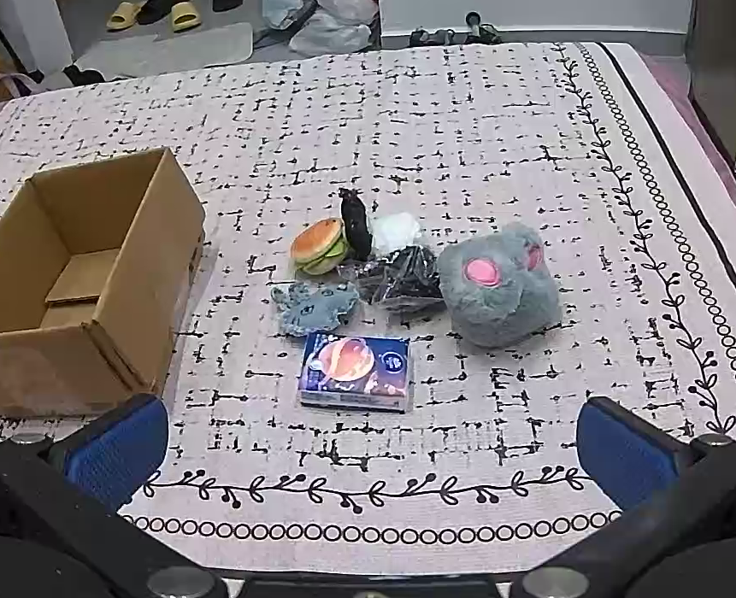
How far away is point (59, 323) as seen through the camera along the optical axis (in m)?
0.514

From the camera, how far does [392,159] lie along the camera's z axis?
0.637m

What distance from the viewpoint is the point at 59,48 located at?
1.925 metres

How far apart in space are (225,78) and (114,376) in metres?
0.545

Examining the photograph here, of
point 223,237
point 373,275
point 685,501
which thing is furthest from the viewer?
point 223,237

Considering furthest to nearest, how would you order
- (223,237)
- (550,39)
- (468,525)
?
(550,39) → (223,237) → (468,525)

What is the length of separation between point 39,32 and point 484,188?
1.867m

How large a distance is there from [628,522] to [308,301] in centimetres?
41.7

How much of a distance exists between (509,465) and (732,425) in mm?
155

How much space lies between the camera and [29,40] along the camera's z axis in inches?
68.89

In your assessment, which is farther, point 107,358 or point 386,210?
point 386,210

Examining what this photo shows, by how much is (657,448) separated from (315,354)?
356mm

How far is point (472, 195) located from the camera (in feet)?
1.931

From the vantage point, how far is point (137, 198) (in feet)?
1.715

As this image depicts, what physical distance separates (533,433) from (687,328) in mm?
149

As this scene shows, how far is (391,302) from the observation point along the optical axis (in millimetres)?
465

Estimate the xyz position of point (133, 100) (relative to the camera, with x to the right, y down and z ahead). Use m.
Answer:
(-0.323, -0.268, 0.804)

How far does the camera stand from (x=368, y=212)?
1.918 feet

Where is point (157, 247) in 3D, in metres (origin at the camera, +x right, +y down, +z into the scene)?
(-0.155, -0.037, 0.452)

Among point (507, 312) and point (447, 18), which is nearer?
point (507, 312)

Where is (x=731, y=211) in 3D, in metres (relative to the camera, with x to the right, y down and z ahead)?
(0.331, -0.074, 0.510)

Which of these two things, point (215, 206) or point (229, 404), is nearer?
point (229, 404)

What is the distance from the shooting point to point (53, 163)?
28.60 inches
